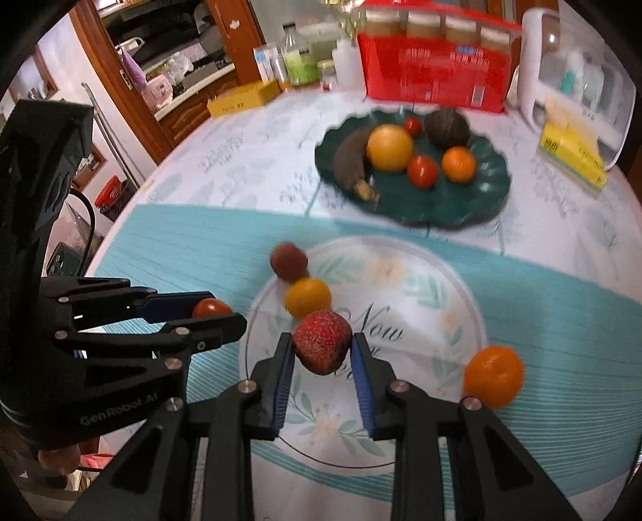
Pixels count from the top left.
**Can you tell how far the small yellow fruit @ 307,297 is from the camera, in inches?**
The small yellow fruit @ 307,297 sits about 7.1 in away.

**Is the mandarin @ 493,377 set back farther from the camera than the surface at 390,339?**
no

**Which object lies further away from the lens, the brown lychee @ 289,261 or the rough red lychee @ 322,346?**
The brown lychee is deeper.

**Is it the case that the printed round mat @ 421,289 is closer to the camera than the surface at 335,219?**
yes

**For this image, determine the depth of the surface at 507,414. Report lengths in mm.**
That's 125 mm.

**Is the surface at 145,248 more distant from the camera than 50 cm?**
no

